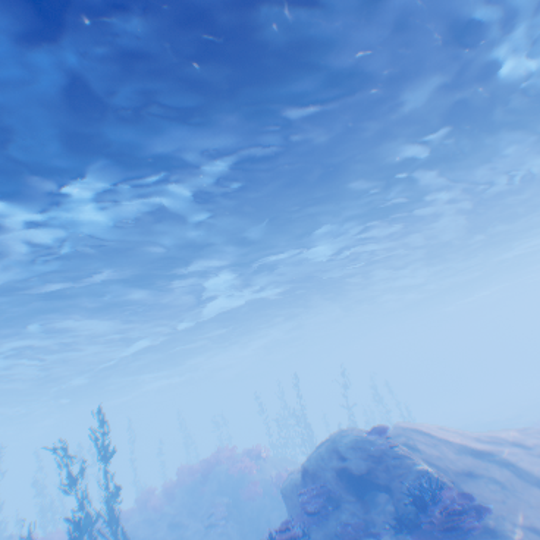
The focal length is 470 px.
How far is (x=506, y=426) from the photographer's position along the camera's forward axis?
35.9 metres

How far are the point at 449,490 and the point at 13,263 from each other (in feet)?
47.7

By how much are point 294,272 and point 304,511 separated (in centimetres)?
1598

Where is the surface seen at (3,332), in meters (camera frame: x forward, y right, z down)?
(22.53, -12.71, 2.95)

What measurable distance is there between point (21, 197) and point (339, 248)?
16.0 m

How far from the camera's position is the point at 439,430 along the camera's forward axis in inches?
535

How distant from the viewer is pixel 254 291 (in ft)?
92.5

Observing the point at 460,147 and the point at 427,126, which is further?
the point at 460,147

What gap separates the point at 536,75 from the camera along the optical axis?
531 inches

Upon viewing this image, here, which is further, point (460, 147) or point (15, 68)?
point (460, 147)

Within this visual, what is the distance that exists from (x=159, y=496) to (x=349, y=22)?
77.6 ft

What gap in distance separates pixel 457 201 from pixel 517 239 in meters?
15.9

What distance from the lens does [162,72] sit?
943 centimetres

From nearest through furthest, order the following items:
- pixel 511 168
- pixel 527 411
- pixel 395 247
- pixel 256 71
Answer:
pixel 256 71, pixel 511 168, pixel 395 247, pixel 527 411

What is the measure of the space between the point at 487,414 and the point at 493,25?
1674 inches

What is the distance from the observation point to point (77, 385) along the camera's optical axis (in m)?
42.8

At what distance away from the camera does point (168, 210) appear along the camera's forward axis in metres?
15.2

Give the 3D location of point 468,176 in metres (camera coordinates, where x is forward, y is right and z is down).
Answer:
(19.78, 8.43, -3.97)

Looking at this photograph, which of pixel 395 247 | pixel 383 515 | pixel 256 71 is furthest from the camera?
pixel 395 247

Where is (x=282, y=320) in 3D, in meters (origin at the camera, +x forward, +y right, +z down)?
(40.34, 1.09, 4.28)

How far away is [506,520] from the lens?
10178 millimetres

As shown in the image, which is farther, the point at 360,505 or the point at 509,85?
the point at 509,85

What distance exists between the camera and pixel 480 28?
10817 mm
